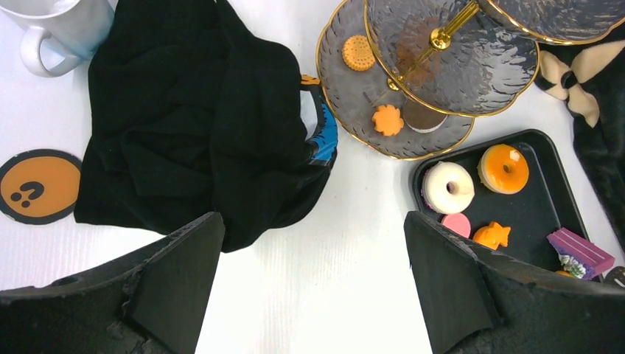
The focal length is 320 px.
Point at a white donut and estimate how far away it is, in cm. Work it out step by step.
Position in the image: (448, 191)
Edges: (446, 214), (450, 162)
Size in the image = sqrt((450 - 446)^2 + (214 - 162)^2) = 52 px
Actual size ≈ 6.8 cm
Depth = focal length * actual size / size in the image = 320 * 6.8 / 52 = 41.8 cm
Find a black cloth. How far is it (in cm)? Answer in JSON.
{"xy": [198, 150], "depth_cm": 33.2}
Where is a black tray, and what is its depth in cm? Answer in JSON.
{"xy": [539, 210], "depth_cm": 47.1}
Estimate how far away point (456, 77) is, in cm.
32.2
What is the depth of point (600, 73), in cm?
43.9
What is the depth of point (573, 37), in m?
0.204
